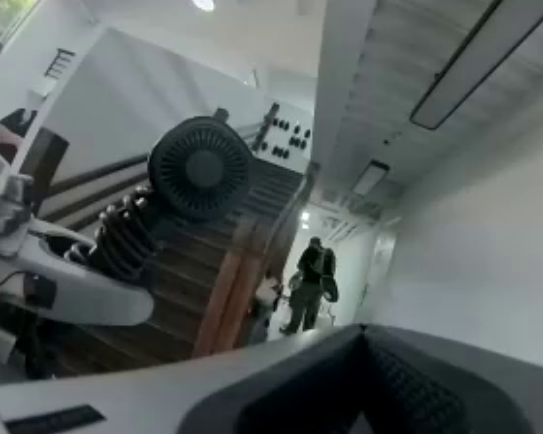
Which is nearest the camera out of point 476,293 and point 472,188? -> Point 476,293.
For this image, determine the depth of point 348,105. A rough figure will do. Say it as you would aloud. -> Two hundred fifty centimetres.
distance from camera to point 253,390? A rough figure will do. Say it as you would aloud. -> Seven centimetres.
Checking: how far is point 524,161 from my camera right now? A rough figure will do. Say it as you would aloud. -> One hundred twenty-three centimetres.
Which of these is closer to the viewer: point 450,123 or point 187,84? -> Point 450,123.
